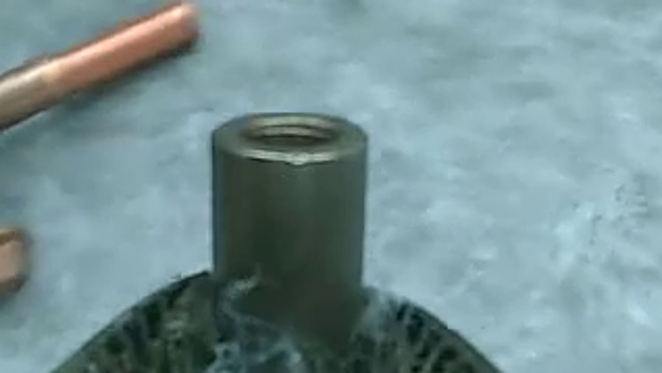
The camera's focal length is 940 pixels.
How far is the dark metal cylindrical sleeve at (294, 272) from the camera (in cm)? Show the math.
Real size ~ 1.7 cm
Opposite edges: (215, 272), (361, 272)
Apparent size = 361 - 215 = 146 px
Distance = focal length * real size / apparent size = 940 * 1.7 / 146 = 10.9 cm
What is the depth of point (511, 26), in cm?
18.0
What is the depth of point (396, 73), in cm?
18.2
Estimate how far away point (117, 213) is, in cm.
18.9
